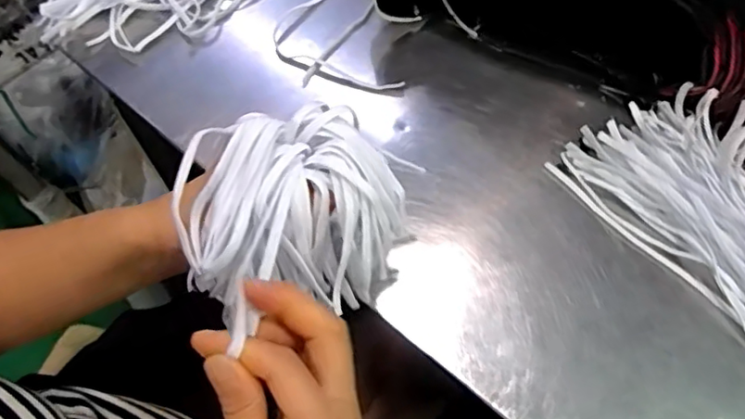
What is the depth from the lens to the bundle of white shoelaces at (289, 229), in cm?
35.5
